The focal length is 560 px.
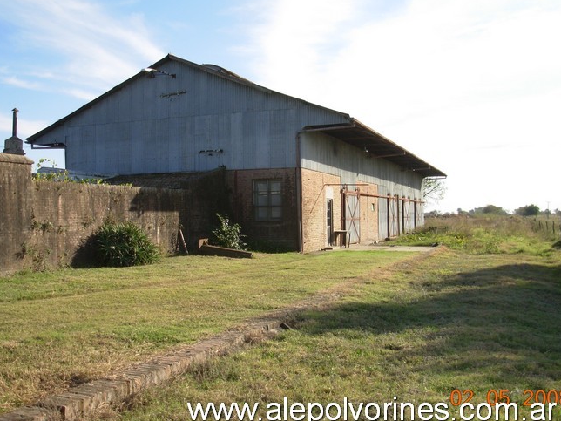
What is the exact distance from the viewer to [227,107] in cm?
2039

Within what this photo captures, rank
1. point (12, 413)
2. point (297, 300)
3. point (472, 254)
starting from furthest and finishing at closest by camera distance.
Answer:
1. point (472, 254)
2. point (297, 300)
3. point (12, 413)

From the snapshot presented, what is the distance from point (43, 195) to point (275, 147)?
29.5 feet

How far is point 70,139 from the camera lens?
22.9 metres

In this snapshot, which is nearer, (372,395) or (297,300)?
(372,395)

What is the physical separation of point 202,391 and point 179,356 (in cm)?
81

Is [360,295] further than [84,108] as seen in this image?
No

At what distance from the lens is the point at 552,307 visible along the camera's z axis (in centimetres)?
931

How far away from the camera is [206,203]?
19.1 metres

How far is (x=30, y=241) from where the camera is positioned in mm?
12296

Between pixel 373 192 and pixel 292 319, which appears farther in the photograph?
pixel 373 192

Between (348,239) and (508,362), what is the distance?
1899 cm

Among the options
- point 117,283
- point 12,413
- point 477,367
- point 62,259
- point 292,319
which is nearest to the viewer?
point 12,413

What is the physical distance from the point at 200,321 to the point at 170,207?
10755mm

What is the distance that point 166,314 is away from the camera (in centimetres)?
751

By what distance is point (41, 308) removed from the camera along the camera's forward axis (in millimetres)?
8048

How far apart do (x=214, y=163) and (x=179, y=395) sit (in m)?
16.5

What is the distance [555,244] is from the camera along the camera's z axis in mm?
23469

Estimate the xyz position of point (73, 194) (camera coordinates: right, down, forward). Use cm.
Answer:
(-505, -38, 1373)

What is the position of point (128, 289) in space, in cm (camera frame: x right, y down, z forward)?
(-273, 142, 1011)

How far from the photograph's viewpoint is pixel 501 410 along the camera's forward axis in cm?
421

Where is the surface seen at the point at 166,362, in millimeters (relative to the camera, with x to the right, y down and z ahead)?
(-1017, 1355, 5028)

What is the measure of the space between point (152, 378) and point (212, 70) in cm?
1703
